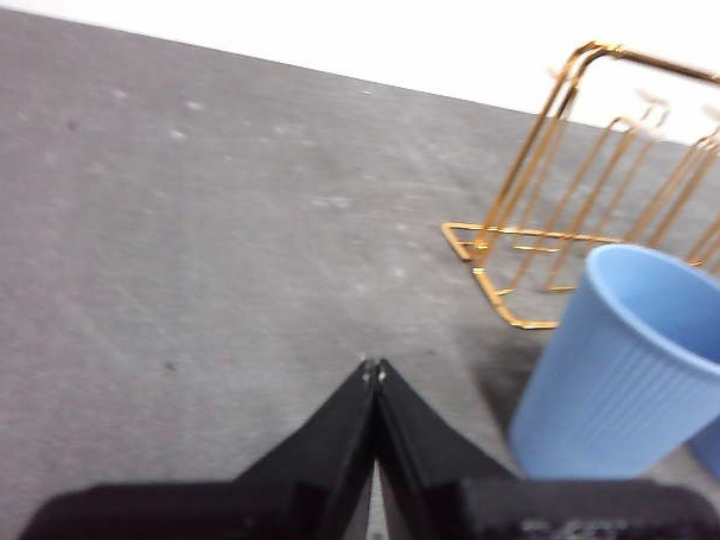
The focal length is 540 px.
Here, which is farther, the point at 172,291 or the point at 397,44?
the point at 397,44

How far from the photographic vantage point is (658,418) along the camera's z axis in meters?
0.211

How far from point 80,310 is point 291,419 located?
0.392 feet

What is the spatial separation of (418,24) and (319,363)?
58.3 cm

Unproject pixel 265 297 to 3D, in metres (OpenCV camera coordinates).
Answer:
(-0.056, 0.016, 0.319)

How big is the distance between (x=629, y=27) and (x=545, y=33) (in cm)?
14.7

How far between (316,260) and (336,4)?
452 millimetres

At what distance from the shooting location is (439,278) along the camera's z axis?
1.273ft

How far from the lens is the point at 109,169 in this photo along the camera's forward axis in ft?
1.256

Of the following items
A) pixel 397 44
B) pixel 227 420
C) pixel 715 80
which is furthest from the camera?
pixel 397 44

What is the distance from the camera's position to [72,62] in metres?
0.513

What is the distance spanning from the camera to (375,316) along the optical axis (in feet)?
1.092

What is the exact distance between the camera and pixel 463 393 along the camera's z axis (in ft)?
0.984

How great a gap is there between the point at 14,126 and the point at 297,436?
405 millimetres

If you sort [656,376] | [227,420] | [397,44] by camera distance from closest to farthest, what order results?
[656,376] < [227,420] < [397,44]

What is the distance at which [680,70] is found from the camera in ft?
1.111

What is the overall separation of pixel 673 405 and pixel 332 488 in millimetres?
179

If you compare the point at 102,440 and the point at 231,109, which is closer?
the point at 102,440

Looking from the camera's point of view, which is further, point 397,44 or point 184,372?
point 397,44

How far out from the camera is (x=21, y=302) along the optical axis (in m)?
0.267

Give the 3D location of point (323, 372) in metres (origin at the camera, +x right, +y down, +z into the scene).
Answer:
(-0.019, 0.054, 0.284)

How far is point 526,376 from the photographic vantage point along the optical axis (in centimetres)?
32.7

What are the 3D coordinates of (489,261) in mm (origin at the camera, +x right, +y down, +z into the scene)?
(104, -7, 428)
